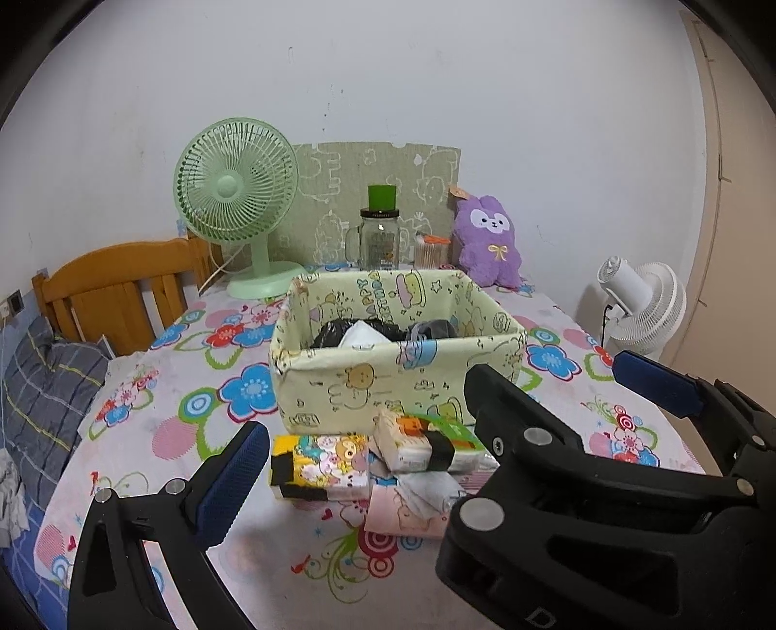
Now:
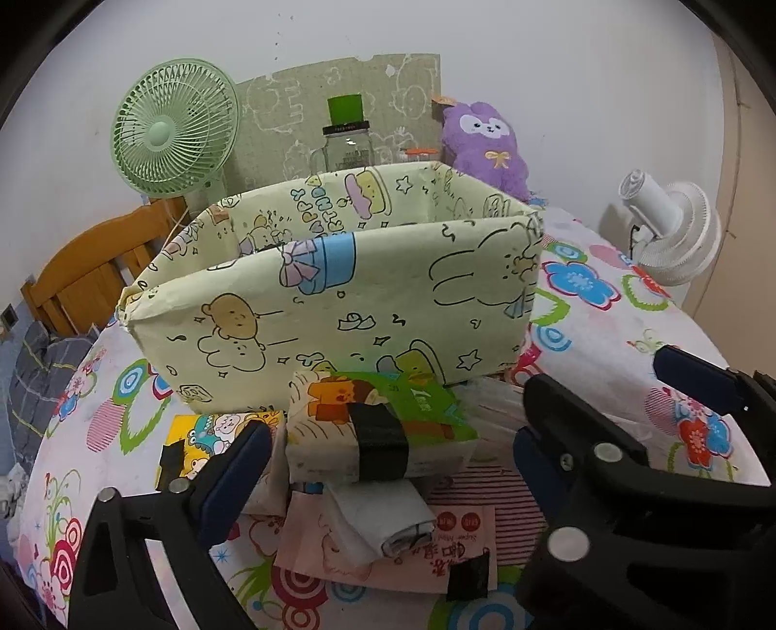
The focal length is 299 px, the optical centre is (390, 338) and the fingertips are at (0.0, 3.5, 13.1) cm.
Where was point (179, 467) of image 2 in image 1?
[290, 470]
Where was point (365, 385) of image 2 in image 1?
[424, 421]
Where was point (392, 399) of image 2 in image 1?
[441, 428]
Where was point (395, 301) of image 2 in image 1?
[446, 376]
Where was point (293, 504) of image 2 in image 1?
[374, 492]
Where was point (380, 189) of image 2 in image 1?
[420, 288]
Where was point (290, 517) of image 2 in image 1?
[373, 499]
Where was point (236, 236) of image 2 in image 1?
[309, 305]
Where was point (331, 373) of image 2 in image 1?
[404, 413]
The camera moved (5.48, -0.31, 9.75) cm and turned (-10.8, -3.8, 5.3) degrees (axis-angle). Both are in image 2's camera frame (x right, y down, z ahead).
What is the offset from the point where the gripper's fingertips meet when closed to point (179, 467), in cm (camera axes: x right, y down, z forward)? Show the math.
Match in image 1: (290, 470)
Lens distortion: too large to triangulate
Depth ≈ 11.1 cm
Right of the camera ≈ -10.6 cm
Down from the camera ≈ 6.5 cm
From the fingertips = (right, down, depth) − fingertips = (-10.6, 6.5, 11.1) − (0.0, 3.5, 13.1) = (-10.6, 3.0, -2.0) cm
Between the fingers? no
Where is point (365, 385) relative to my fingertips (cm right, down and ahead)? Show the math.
Match in image 1: (424, 421)
Lens distortion: small
Corrected for the turn = (424, 421) rotated by (10.8, 3.8, -5.3) degrees = (448, 359)
Disparity in x = 448 − 365 = 83 px
Pixels from centre = 448 − 390 = 58 px
Depth = (focal length × move right − pixels from centre × move ahead) / disparity = (299 × 5.48 − 58 × 9.75) / 83 = (1638.52 − 565.5) / 83 = 1073.02 / 83 = 12.9 cm
Right of the camera = (x − centre x) × depth / focal length = (365 − 390) × 12.9 / 299 = -1.1 cm
Down from the camera = (y − centre y) × depth / focal length = (385 − 338) × 12.9 / 299 = 2.0 cm
From the fingertips = (right, down, depth) − fingertips = (-1.1, 2.0, 12.9) − (0.0, 3.5, 13.1) = (-1.1, -1.5, -0.2) cm
Between the fingers? maybe
